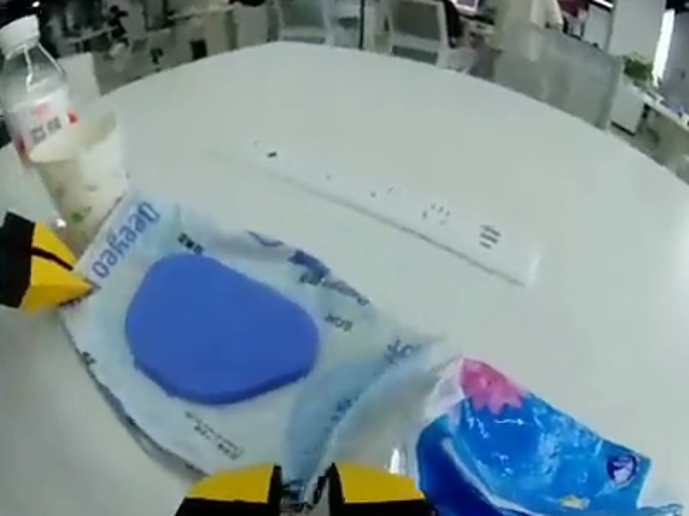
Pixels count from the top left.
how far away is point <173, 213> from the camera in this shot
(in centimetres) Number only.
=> 21.8
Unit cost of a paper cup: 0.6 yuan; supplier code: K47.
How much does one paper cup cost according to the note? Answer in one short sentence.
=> One paper cup costs 0.6 yuan.
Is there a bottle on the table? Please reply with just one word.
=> Yes
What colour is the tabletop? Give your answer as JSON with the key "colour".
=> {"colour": "white"}
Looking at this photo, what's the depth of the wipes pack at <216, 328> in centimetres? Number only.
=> 16.2
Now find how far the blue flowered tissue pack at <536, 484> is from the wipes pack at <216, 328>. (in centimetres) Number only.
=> 15.7
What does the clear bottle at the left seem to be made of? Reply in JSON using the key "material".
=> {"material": "plastic"}
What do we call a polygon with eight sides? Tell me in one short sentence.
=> A polygon with eight sides is called an octagon.
